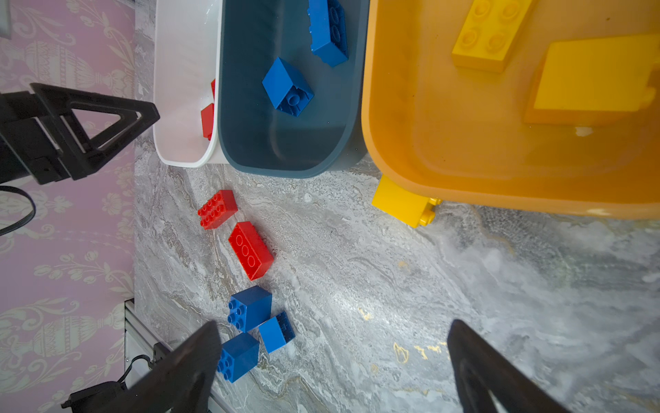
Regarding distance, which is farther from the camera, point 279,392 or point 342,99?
point 279,392

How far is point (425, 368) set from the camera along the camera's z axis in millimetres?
194

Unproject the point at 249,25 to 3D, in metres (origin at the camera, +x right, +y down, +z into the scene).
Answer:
(-0.089, -0.176, 0.249)

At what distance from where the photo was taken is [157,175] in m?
0.484

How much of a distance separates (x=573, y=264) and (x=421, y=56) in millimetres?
170

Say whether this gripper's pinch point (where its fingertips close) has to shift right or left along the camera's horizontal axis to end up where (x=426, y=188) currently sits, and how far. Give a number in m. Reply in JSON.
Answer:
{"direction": "right", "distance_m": 0.053}

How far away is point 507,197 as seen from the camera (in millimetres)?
108

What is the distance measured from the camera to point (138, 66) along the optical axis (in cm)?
52.6

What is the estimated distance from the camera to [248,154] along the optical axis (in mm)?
249

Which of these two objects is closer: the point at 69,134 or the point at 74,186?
the point at 69,134

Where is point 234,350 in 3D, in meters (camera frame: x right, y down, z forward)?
(-0.123, 0.177, 0.293)

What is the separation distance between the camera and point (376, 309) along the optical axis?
0.714ft

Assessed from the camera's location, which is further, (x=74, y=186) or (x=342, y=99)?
(x=74, y=186)

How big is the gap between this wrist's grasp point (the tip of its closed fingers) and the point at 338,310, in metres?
0.158

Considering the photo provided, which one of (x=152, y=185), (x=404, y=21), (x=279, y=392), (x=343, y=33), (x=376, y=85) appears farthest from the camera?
(x=152, y=185)

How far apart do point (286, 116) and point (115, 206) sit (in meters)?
0.596

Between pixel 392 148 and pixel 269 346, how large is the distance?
256 millimetres

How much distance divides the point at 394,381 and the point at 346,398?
0.204ft

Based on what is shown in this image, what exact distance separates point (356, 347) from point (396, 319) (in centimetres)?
5.4

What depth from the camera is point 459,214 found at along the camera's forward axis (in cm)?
17.8

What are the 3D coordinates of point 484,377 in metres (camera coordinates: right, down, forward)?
(0.046, 0.050, 0.070)

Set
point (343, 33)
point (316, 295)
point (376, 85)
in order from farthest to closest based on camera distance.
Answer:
1. point (316, 295)
2. point (343, 33)
3. point (376, 85)

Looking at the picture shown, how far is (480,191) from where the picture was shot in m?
0.116

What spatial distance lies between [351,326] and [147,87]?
0.606 m

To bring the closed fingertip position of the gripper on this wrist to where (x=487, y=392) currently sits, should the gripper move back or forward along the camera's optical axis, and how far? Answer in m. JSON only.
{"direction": "back", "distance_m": 0.021}

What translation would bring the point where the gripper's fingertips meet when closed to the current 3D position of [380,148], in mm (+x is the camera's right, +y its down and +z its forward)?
(32, -82, 54)

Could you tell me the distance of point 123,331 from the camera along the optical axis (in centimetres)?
62.3
